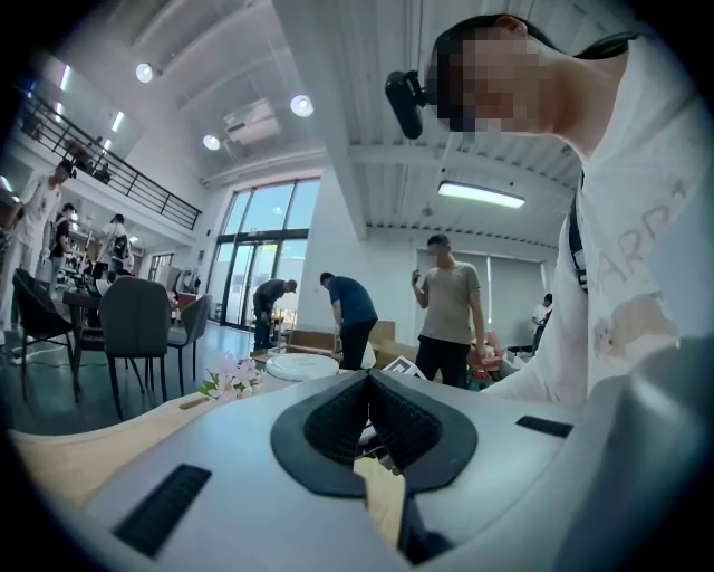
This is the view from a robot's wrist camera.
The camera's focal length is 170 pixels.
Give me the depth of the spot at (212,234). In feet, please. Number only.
12.7

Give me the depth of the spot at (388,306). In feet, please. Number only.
10.9

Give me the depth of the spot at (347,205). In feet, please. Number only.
7.9

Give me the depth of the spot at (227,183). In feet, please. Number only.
13.8

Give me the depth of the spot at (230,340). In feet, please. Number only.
9.1

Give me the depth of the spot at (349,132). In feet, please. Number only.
4.8

